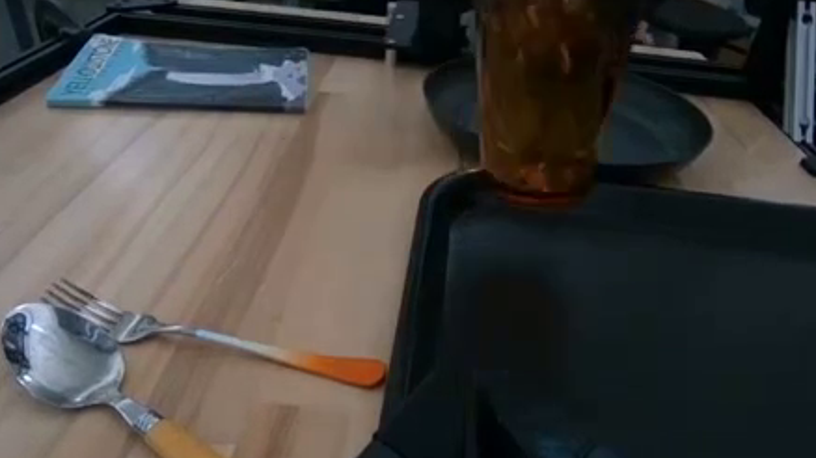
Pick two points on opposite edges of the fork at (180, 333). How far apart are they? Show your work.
True span ~ 18.0 cm
Opposite edges: (46, 299), (378, 385)
Span in the image = sqrt((378 - 46)**2 + (385 - 299)**2) = 343 px
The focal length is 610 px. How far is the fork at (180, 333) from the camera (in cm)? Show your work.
Distance = focal length * true span / span in the image = 610 * 18.0 / 343 = 32.0 cm
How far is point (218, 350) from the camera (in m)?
0.297
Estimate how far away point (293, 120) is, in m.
0.523
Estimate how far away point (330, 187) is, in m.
0.434
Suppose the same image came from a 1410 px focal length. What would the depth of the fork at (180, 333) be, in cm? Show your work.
Distance = focal length * true span / span in the image = 1410 * 18.0 / 343 = 74.0 cm
